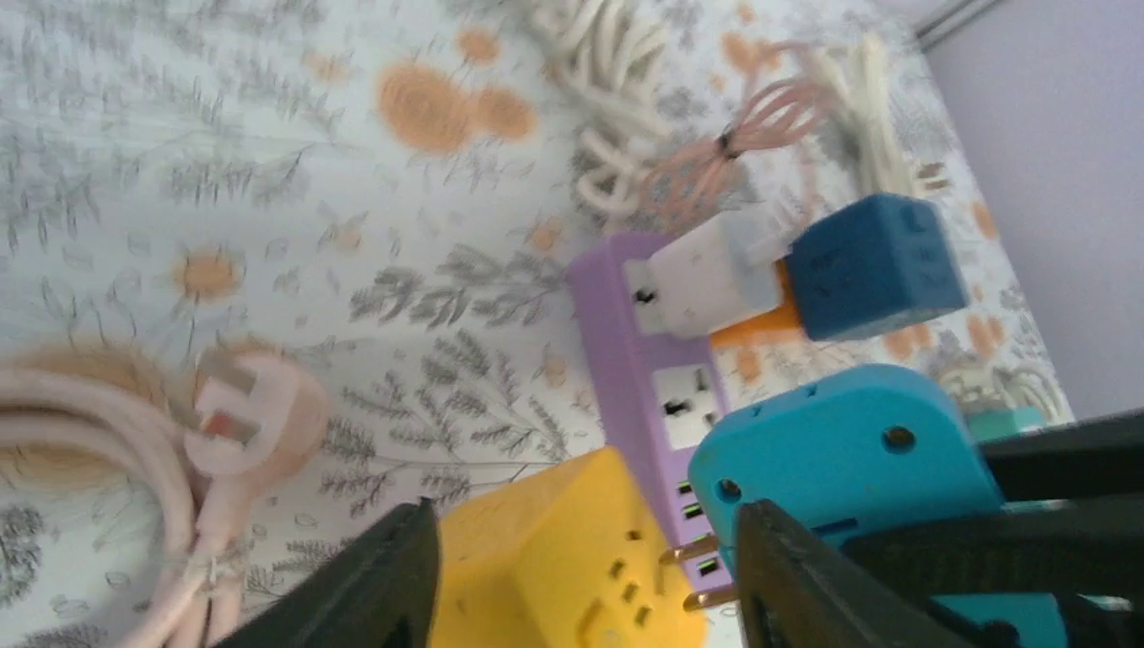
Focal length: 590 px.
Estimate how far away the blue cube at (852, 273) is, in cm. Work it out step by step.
Physical size: about 7.8 cm
Edge pixels: (794, 293), (946, 242)
Size in the image = sqrt((946 - 794)^2 + (293 - 242)^2) = 160 px
Depth = focal length * physical size / size in the image = 590 * 7.8 / 160 = 28.8 cm
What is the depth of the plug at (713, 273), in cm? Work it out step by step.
Physical size: about 5.5 cm
Edge pixels: (659, 295), (781, 248)
Size in the image = sqrt((781 - 659)^2 + (295 - 248)^2) = 131 px
Depth = focal length * physical size / size in the image = 590 * 5.5 / 131 = 24.8 cm
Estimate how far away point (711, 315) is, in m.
0.240
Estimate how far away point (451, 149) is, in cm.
26.2
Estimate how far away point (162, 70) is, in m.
0.203
